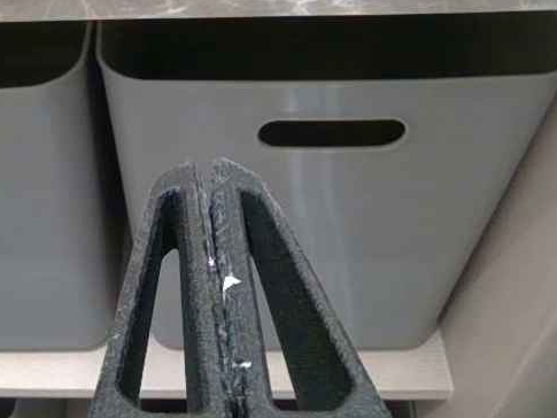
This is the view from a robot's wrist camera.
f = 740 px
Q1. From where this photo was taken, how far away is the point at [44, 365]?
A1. 583 mm.

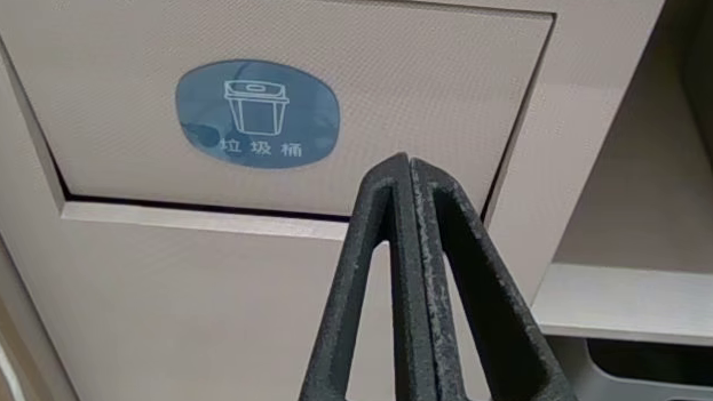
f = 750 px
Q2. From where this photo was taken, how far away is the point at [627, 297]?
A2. 643 mm.

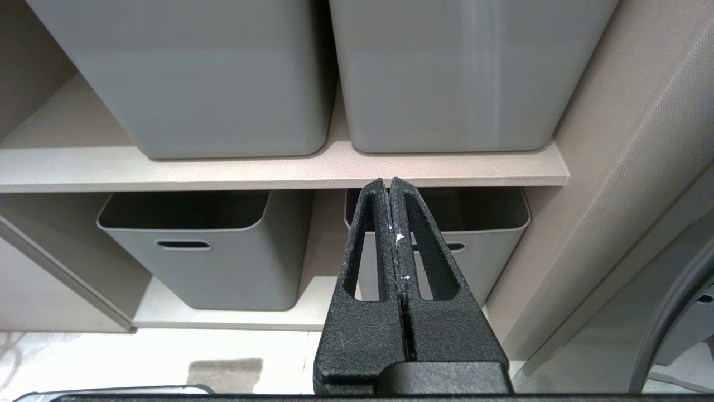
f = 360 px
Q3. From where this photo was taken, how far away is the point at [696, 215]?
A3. 303 mm.

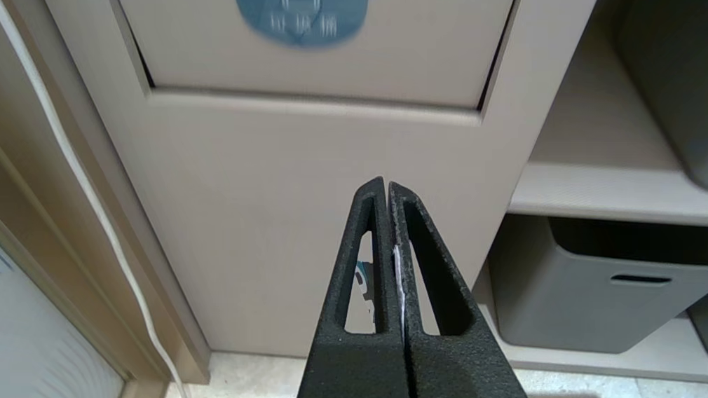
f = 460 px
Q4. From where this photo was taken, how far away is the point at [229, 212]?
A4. 513 mm.

